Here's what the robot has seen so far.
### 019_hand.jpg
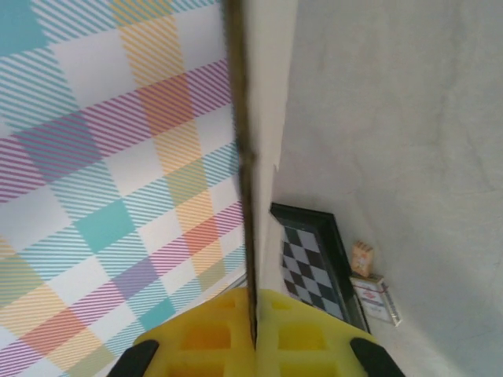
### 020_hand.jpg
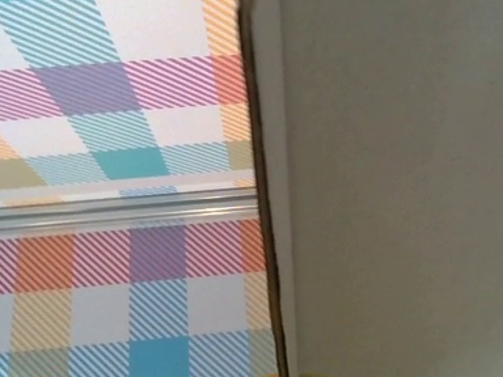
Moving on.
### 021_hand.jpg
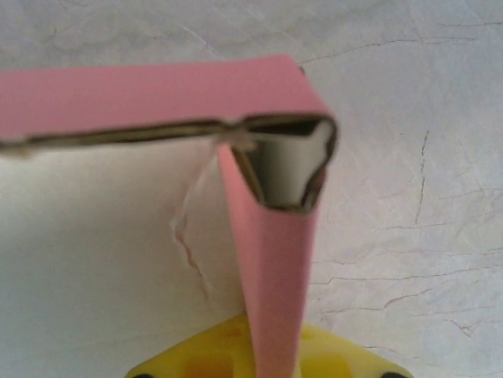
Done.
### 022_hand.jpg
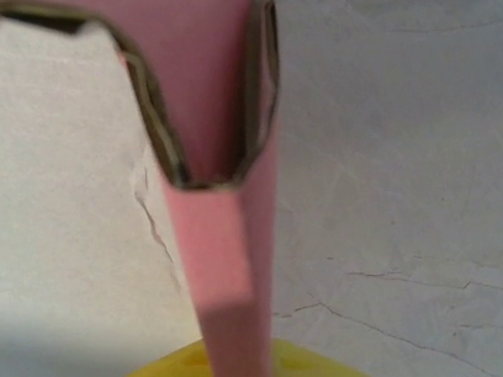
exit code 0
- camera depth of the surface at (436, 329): 19.3 centimetres
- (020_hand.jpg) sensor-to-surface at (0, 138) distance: 63.6 centimetres
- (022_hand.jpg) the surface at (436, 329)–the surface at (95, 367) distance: 13.0 centimetres
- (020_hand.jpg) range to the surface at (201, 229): 82.7 centimetres
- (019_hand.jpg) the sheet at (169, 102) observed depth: 52.3 centimetres
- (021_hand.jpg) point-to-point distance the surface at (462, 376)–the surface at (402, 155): 13.2 centimetres
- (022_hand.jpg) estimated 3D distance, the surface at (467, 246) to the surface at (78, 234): 14.9 centimetres
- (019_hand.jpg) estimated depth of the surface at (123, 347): 76.6 centimetres
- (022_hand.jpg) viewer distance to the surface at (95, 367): 16.7 centimetres
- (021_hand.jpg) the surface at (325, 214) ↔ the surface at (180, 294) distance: 7.6 centimetres
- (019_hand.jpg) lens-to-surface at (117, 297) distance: 67.1 centimetres
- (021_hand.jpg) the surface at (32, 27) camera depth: 14.0 centimetres
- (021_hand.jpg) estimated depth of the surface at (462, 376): 19.4 centimetres
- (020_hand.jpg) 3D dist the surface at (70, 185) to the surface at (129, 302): 19.5 centimetres
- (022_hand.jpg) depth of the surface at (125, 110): 15.2 centimetres
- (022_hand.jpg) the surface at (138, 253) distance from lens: 16.2 centimetres
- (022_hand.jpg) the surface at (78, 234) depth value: 16.0 centimetres
